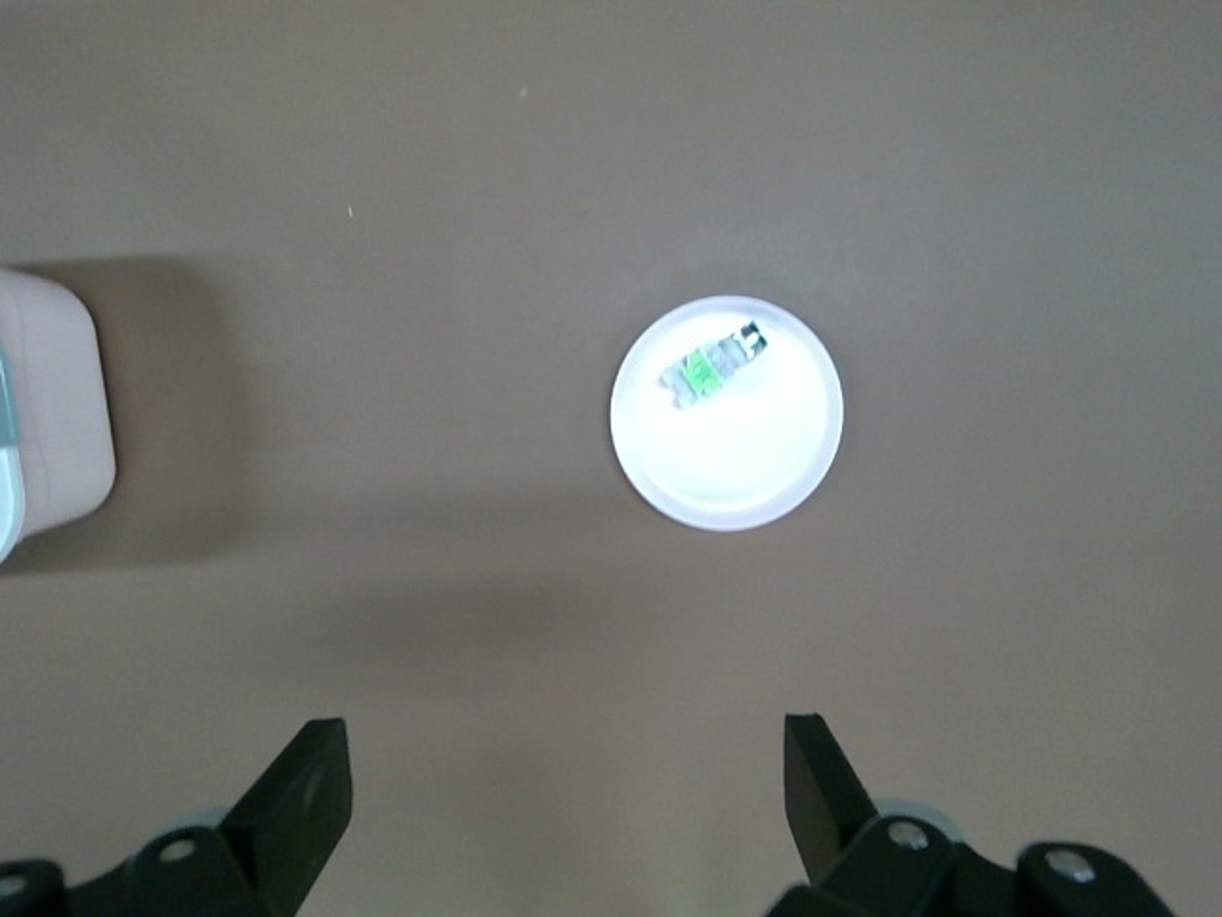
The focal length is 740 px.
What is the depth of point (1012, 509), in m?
0.604
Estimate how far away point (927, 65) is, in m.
0.566
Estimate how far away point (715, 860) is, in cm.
64.7
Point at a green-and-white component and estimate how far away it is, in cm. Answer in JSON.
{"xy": [711, 367], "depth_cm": 57.0}
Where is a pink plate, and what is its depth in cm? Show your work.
Location: (736, 476)
Edge pixels: (621, 466), (831, 361)
Apparent size = sqrt((831 - 621)^2 + (466 - 361)^2) = 235 px
Real size ≈ 18.6 cm
Depth = focal length * real size / apparent size = 740 * 18.6 / 235 = 58.6 cm
